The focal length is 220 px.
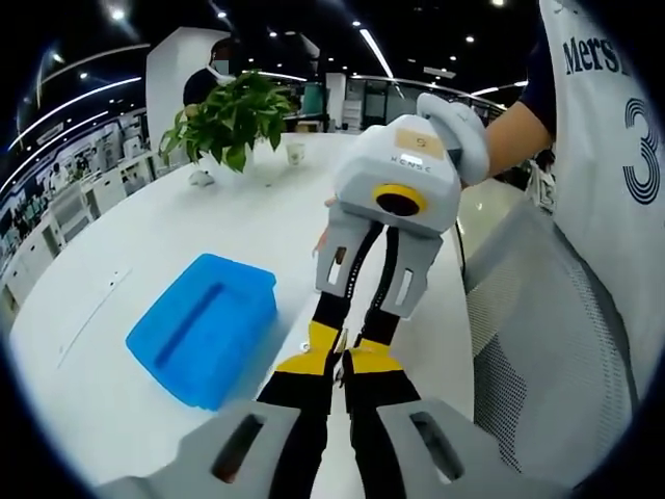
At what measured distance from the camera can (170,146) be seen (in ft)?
1.325

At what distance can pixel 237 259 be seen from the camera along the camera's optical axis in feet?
1.093

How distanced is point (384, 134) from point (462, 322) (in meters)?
0.256

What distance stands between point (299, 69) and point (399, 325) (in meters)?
5.980

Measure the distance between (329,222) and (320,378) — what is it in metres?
0.107

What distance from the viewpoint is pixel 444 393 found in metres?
0.171

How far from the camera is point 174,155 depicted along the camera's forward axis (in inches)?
72.93

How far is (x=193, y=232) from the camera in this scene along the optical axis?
394 mm

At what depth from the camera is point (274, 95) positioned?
1.521ft

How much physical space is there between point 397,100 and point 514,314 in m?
6.399

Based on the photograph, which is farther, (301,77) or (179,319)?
(301,77)

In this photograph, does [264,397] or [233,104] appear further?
[233,104]

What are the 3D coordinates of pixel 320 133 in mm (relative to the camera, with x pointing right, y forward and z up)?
(-126, 1524, 908)

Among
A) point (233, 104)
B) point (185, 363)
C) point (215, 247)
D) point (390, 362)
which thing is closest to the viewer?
point (390, 362)

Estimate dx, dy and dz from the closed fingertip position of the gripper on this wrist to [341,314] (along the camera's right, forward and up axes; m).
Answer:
(0.000, 0.031, 0.015)

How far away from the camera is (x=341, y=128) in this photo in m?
5.652

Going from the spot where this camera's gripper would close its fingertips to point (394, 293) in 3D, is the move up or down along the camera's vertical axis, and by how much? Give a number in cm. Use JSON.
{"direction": "up", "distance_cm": 2.9}

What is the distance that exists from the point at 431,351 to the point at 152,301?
39.3 centimetres

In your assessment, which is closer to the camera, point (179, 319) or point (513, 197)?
point (179, 319)

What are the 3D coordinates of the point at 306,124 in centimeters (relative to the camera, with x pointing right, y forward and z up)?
(-39.9, 248.7, 164.1)

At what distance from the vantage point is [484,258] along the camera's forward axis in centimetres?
29.4

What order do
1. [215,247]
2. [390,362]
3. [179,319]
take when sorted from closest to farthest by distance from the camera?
[390,362], [179,319], [215,247]

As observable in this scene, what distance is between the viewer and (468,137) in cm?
8.8

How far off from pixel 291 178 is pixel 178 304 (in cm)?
52.3

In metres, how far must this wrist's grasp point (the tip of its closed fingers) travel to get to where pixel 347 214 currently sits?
0.092

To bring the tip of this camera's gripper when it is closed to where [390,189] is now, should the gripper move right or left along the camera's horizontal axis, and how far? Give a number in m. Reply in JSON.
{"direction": "right", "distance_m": 0.021}

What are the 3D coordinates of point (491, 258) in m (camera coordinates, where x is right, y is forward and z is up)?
(0.242, 0.281, -0.012)
